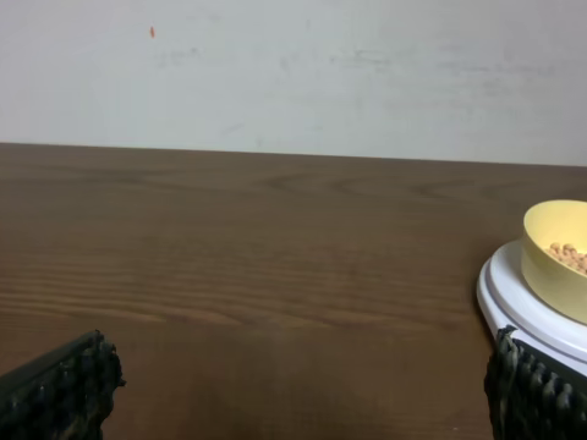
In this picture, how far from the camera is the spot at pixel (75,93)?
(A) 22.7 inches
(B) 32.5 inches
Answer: (A)
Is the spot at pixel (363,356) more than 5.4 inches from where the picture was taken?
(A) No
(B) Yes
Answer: (B)
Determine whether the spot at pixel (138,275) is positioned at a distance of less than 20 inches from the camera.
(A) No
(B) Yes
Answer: (B)
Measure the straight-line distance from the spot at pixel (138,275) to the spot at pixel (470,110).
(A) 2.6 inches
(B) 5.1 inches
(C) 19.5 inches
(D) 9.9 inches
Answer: (C)
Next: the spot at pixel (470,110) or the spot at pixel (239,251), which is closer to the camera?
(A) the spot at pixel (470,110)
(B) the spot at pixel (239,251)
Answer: (B)
